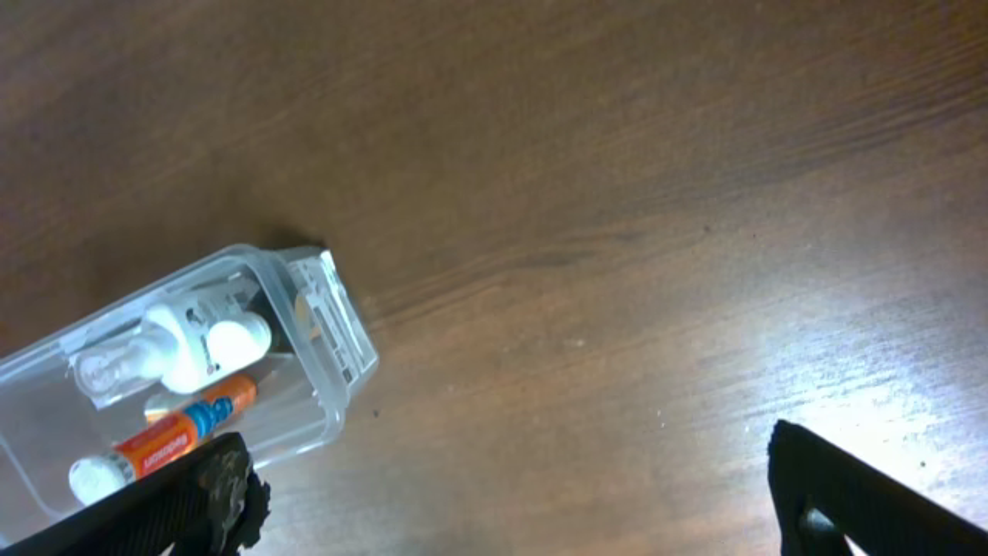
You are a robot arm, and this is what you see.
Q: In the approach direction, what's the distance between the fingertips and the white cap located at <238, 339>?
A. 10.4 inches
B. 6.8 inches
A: B.
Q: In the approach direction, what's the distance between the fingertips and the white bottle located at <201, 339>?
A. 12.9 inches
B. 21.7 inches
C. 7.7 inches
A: C.
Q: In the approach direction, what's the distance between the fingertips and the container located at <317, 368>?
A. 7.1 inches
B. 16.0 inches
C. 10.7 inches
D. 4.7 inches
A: A.
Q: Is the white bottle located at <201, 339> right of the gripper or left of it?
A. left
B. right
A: A.
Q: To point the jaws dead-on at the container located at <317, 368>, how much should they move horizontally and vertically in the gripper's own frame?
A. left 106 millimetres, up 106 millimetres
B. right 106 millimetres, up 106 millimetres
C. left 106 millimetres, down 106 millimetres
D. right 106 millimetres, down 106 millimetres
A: C.
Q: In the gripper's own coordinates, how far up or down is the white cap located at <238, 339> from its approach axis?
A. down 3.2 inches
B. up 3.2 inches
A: A.
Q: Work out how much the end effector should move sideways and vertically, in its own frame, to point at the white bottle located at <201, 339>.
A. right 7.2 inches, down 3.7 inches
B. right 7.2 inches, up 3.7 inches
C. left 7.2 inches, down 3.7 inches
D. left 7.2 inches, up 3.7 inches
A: C.
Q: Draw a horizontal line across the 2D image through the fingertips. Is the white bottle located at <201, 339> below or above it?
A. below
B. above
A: B.
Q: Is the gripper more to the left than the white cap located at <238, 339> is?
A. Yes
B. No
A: B.
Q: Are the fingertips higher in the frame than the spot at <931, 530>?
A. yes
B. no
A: A.
